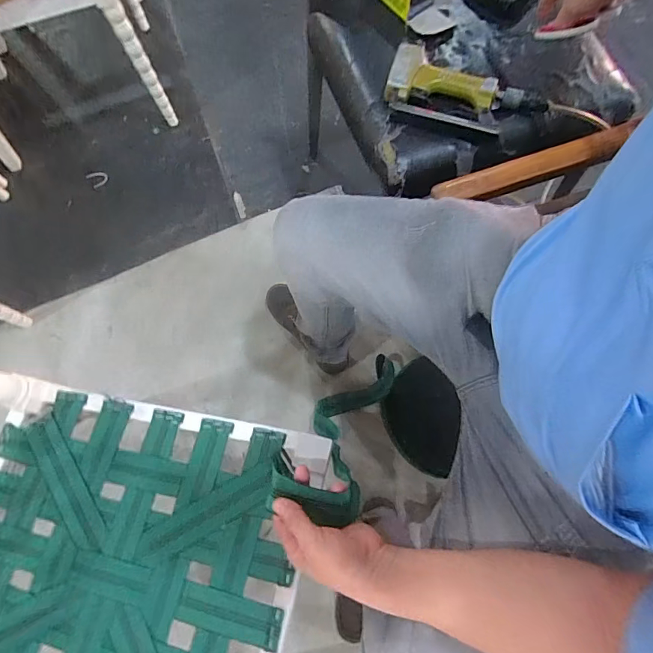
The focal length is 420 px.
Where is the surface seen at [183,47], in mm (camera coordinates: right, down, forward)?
(-454, -888, 1339)

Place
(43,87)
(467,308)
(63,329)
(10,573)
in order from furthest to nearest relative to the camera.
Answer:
(43,87)
(63,329)
(10,573)
(467,308)

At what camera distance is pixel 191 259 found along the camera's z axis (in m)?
1.118

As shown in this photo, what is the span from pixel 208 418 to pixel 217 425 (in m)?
0.016

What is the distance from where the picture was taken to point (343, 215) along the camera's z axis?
1.795 ft

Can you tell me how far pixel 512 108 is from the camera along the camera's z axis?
662mm

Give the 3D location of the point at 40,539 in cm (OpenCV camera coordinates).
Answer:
(-37.3, 27.8, 54.9)

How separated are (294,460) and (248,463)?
0.204ft

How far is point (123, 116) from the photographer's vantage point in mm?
1259

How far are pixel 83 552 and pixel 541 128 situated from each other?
899mm

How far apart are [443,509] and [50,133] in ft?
4.621

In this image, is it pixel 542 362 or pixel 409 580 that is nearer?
pixel 542 362

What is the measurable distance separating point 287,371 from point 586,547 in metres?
0.725

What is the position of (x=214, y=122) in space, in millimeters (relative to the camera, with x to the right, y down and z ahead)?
(-347, -632, 1302)

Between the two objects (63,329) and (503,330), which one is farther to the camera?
(63,329)

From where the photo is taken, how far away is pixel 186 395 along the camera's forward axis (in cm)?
101.2

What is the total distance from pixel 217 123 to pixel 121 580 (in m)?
1.216

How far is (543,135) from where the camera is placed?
67.3cm

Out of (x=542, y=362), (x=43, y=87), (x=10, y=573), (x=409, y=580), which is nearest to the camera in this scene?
(x=542, y=362)

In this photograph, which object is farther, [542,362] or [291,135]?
[291,135]

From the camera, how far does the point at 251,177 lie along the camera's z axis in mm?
1199

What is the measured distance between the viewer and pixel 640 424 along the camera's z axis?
0.248 meters

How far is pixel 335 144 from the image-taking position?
3.903ft
